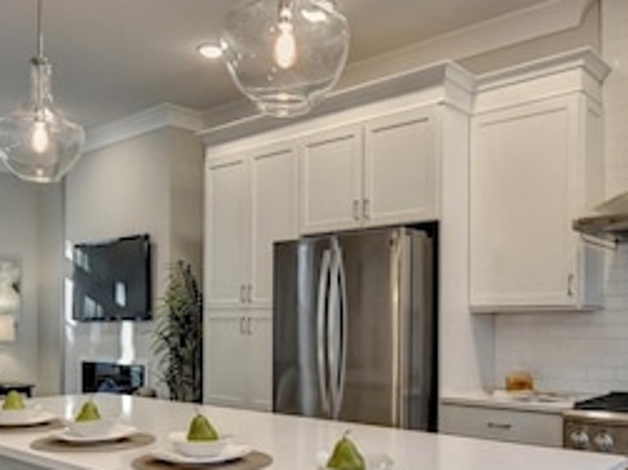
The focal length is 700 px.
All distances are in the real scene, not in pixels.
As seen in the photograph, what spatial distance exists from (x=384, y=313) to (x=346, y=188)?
2.89 feet

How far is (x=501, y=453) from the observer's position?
6.21 feet

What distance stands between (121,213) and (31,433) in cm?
416

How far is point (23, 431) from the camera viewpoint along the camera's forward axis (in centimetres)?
235

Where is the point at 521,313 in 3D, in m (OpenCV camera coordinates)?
(1.18, 0.46, 3.87)

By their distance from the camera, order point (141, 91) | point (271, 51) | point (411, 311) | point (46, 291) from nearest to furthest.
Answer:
point (271, 51)
point (411, 311)
point (141, 91)
point (46, 291)

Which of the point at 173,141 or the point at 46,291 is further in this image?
the point at 46,291

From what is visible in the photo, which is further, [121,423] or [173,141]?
[173,141]

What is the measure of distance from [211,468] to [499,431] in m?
1.97

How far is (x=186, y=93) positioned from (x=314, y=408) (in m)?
2.85

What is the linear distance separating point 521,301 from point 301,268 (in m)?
1.24

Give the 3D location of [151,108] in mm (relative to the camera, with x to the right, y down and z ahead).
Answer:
(-1308, -984, 5958)

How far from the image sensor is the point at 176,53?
4799mm

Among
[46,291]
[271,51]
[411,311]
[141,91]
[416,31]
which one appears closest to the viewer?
[271,51]

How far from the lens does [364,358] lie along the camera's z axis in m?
3.62

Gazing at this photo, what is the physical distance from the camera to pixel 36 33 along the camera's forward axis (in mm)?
4592

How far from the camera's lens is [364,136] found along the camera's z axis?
408cm

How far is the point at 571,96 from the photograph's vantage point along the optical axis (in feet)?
11.5

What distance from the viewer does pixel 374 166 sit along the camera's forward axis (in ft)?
13.1

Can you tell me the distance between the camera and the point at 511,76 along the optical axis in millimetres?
3736

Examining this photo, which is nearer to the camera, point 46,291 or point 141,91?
point 141,91

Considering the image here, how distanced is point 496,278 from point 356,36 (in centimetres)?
176

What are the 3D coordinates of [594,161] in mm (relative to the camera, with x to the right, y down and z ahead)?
(1433, -358, 3583)
